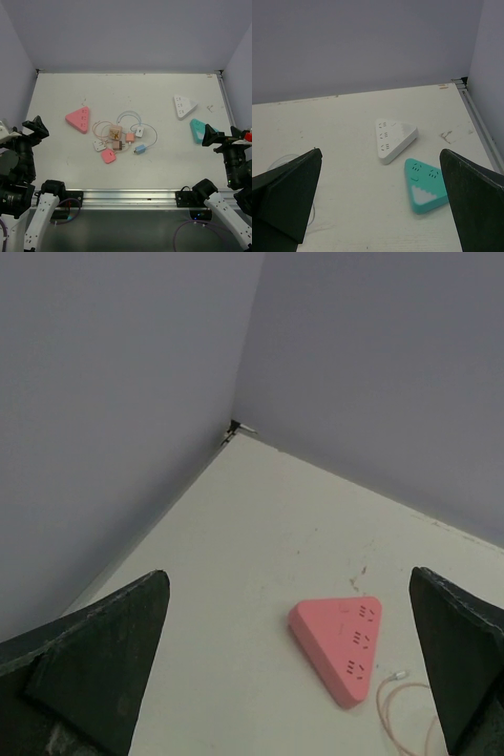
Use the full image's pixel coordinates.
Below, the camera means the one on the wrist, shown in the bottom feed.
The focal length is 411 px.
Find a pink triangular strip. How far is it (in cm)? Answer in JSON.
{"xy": [338, 642], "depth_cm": 49.3}
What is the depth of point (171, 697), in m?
0.431
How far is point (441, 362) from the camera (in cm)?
65.2
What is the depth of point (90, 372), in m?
0.375
